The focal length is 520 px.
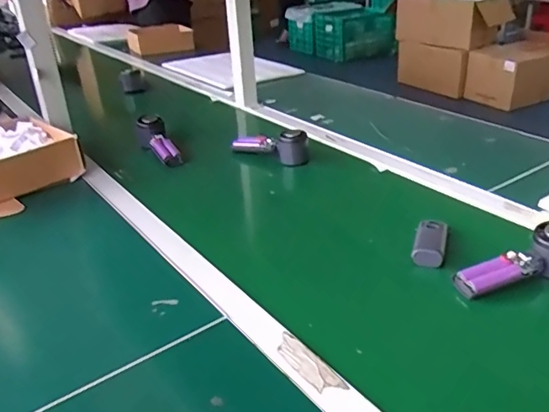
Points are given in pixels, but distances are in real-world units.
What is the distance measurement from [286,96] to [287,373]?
3.046 feet

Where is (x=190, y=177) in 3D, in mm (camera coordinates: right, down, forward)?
(-163, -55, 1033)

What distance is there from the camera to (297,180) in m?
1.003

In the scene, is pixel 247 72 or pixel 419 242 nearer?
pixel 419 242

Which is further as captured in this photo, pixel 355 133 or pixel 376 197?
pixel 355 133

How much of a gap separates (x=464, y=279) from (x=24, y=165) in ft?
2.332

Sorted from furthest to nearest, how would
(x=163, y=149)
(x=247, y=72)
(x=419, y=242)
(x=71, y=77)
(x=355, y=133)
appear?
(x=71, y=77), (x=247, y=72), (x=355, y=133), (x=163, y=149), (x=419, y=242)

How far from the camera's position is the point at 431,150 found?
1.038 m

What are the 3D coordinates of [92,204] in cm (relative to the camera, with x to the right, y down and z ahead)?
(-33.6, -0.2, 99.3)

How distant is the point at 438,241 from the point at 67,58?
2499 millimetres

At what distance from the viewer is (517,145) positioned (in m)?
1.056

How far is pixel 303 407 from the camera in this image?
0.747 m

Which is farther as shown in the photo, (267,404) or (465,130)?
(465,130)

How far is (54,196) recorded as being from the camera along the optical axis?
938mm

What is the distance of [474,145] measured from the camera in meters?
1.069

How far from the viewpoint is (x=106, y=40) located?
193.0cm

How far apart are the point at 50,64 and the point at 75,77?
5.205 ft

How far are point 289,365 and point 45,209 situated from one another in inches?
23.50

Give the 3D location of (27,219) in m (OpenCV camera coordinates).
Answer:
(-0.414, 0.023, 0.905)

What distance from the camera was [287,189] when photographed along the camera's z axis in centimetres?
101.5

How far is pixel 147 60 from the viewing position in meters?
1.689

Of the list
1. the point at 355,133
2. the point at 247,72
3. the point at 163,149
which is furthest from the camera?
the point at 247,72

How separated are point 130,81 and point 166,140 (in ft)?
1.628
